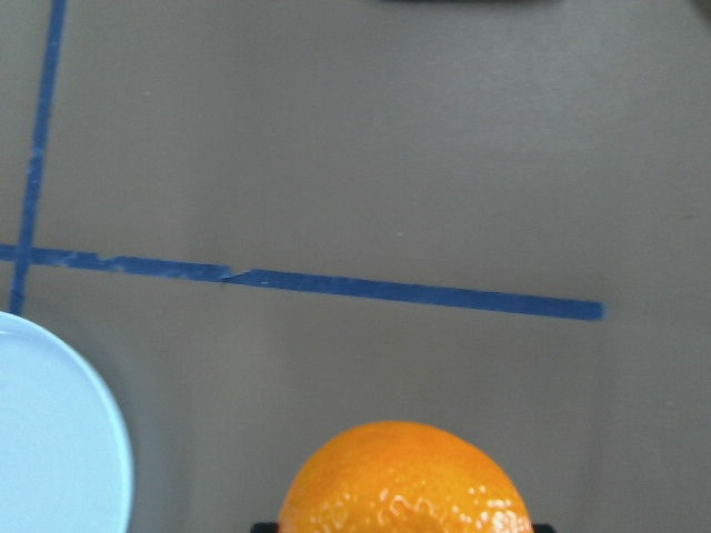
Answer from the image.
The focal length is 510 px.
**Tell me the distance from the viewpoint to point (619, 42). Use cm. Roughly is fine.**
27 cm

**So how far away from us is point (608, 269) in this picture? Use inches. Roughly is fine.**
10 in

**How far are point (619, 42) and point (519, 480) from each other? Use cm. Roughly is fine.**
24 cm

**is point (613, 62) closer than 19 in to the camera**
yes

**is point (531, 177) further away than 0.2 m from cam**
yes

